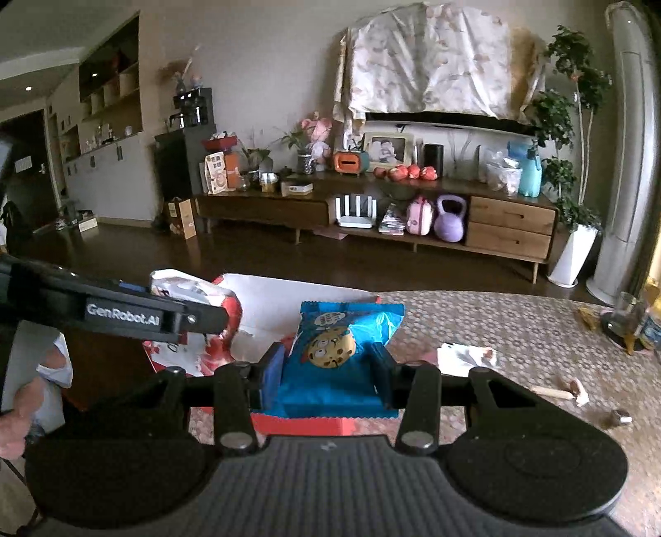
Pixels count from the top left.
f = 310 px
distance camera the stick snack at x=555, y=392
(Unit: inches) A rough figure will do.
14 inches
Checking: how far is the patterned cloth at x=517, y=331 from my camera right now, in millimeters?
505 millimeters
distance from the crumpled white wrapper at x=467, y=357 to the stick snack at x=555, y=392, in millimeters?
166 millimeters
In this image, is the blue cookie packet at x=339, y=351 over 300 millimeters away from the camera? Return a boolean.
false
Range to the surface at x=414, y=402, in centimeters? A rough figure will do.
7 centimeters
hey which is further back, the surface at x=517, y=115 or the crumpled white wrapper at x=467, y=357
the surface at x=517, y=115
